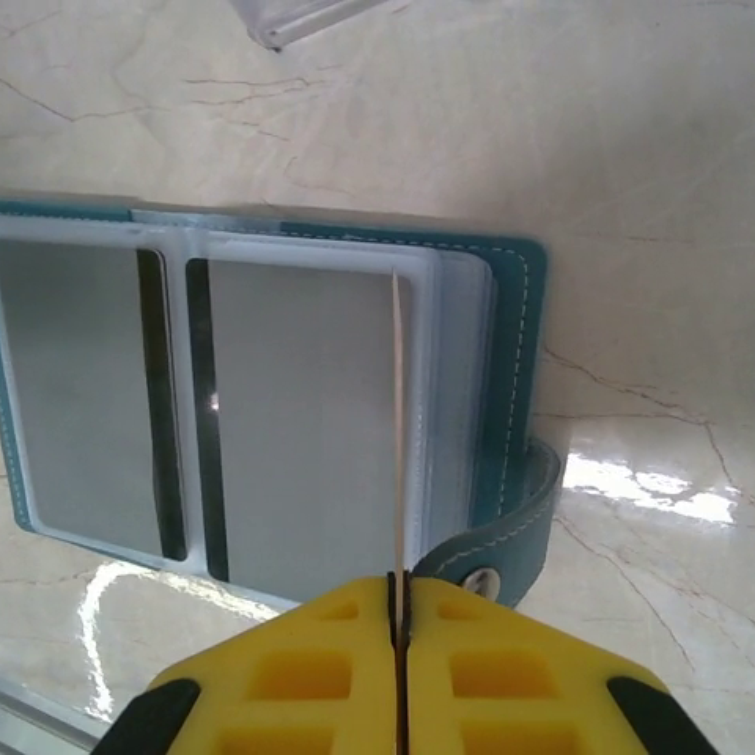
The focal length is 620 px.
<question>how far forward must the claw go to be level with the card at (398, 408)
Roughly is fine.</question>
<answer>approx. 5 centimetres</answer>
